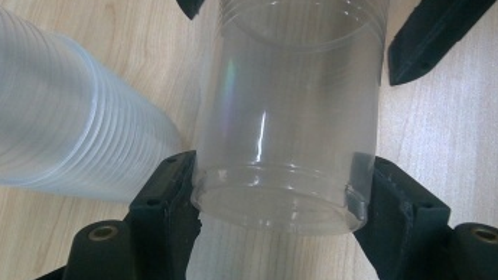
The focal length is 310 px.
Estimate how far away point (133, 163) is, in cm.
16.7
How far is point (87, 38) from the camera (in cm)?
25.9
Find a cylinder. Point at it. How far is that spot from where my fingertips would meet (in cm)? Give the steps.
Where the fingertips would meet: at (272, 187), depth ≈ 11.4 cm
Cylinder: at (286, 129), depth ≈ 7.7 cm
Forward = object depth - fingertip depth = 7.7 - 11.4 = -3.7 cm
Right of the fingertips ≈ 0.1 cm
Down from the fingertips ≈ -1.7 cm
Straight-line distance = sqrt(forward^2 + right^2 + down^2) = sqrt((-3.7)^2 + 0.1^2 + (-1.7)^2) = 4.1 cm
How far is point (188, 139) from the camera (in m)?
0.220
